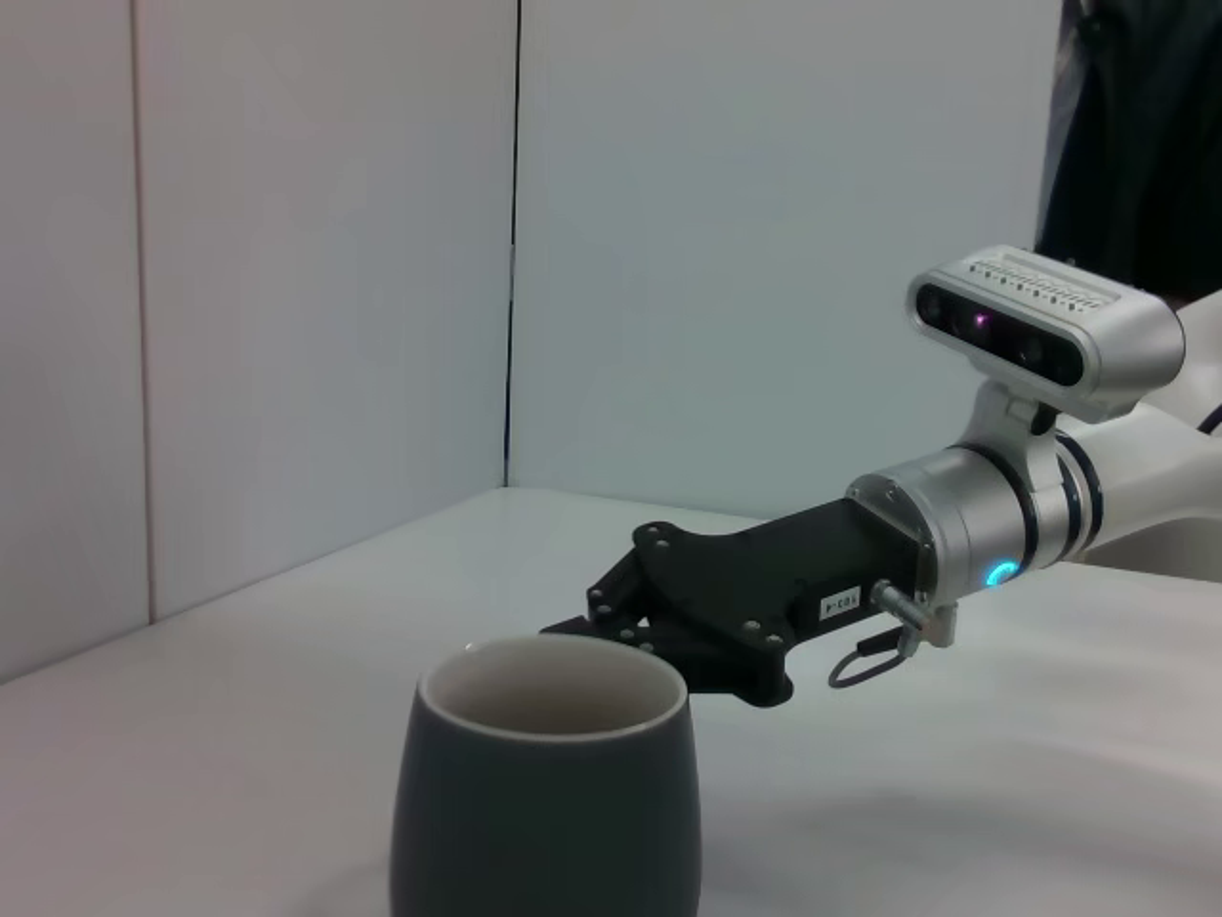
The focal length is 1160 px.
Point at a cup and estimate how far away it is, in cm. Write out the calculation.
Position in the image: (545, 784)
Endpoints: (400, 775), (695, 775)
Apparent span = 695 - 400 = 295 px
Physical span ≈ 7.9 cm
Distance = focal length * physical span / apparent span = 1160 * 7.9 / 295 = 31.1 cm
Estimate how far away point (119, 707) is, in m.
0.527
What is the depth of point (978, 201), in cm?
82.2
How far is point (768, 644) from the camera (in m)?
0.378
